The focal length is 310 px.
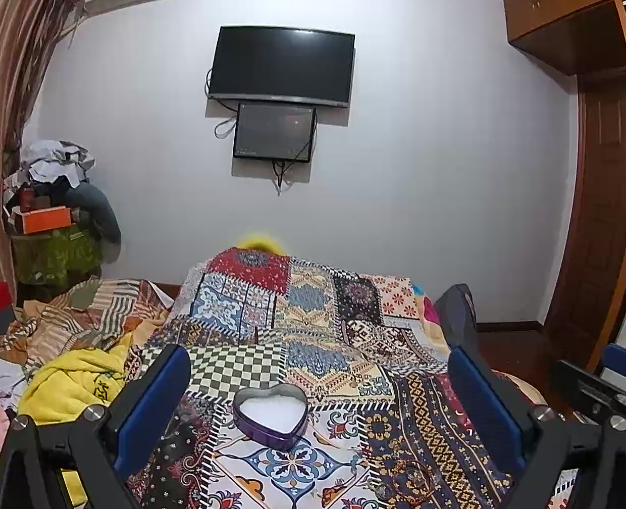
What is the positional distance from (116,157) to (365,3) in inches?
66.79

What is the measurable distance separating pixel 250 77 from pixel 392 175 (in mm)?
922

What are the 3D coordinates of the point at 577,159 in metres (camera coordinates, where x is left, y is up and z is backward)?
(-1.935, 0.710, -1.577)

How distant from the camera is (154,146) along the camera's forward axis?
1497 mm

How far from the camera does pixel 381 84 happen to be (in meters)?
1.48

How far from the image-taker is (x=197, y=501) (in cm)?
23.8

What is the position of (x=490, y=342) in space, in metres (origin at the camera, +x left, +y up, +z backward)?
(-1.196, -0.587, -1.781)

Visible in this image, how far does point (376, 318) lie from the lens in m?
0.87

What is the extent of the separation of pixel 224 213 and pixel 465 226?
140.0 centimetres

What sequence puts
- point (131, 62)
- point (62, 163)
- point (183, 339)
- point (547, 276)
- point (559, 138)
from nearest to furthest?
point (183, 339) → point (62, 163) → point (131, 62) → point (559, 138) → point (547, 276)

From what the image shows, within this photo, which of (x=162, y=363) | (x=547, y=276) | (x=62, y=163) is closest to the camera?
(x=162, y=363)

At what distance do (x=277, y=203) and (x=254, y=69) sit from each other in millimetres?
735

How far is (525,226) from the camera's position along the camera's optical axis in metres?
1.72

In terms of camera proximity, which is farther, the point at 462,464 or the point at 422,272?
the point at 422,272

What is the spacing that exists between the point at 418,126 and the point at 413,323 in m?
1.16

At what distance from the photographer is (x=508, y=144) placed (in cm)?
158.1

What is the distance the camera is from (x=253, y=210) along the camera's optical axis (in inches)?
64.11

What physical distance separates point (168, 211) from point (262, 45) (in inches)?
40.76

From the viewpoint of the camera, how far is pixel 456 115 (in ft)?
5.03

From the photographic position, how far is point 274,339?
604 mm

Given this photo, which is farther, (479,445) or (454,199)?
(454,199)

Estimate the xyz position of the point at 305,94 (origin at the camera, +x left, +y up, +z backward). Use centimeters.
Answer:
(4.0, 80.9, -141.9)
